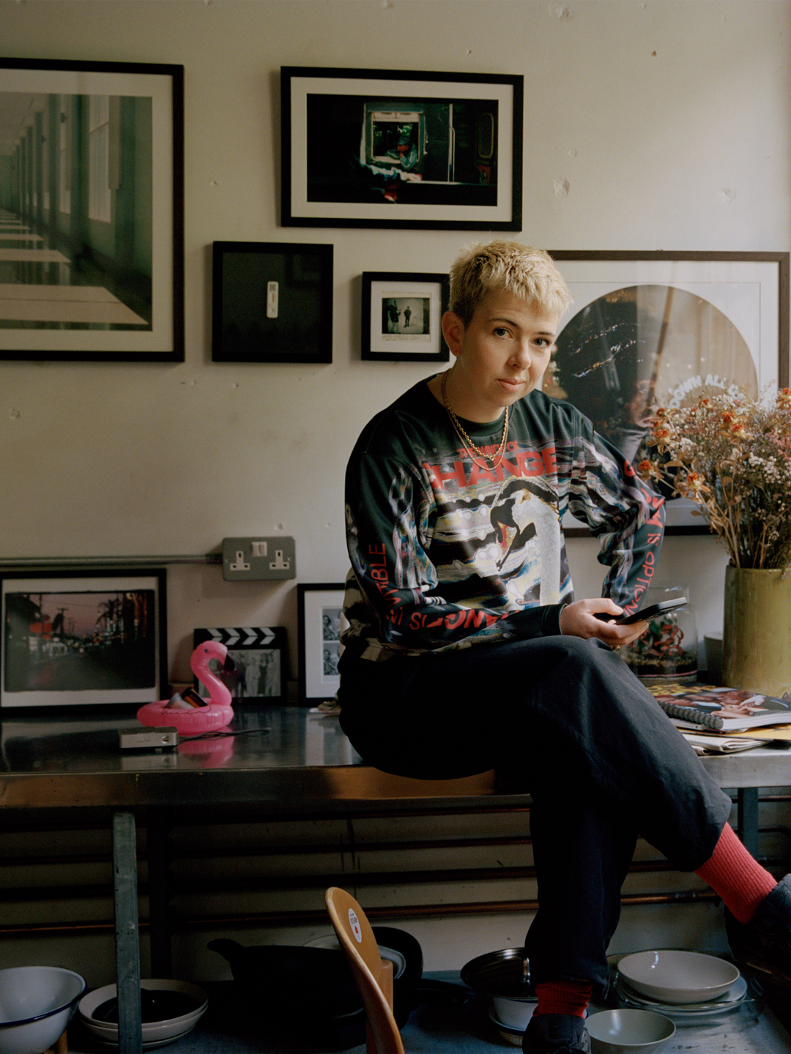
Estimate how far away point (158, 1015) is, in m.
2.055
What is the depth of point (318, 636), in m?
2.479
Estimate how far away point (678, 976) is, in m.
2.260
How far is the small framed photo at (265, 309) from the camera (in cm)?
245.1
